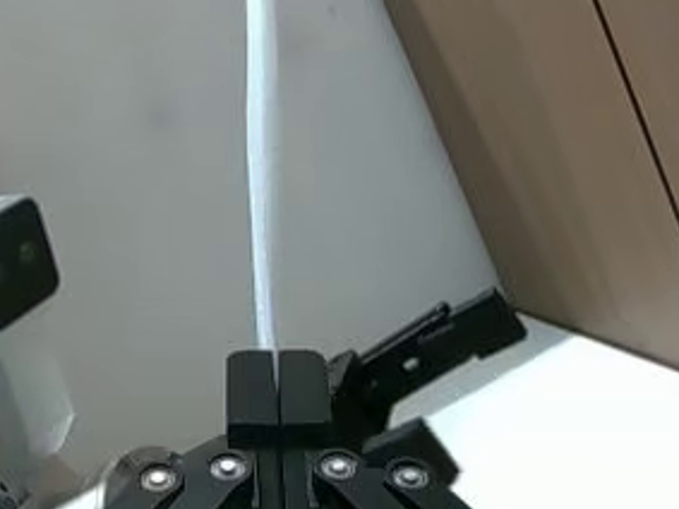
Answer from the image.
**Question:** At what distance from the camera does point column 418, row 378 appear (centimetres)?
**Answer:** I'd estimate 33.3 centimetres.

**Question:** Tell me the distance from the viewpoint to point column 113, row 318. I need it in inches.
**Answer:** The depth is 35.8 inches.

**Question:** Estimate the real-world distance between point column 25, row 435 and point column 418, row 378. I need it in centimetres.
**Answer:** Approximately 15.3 centimetres.

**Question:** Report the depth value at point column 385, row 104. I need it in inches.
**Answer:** Somewhere near 37.0 inches.

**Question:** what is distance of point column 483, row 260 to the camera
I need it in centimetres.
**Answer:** Depth: 101.5 centimetres.

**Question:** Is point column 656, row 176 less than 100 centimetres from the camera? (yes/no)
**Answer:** Yes.

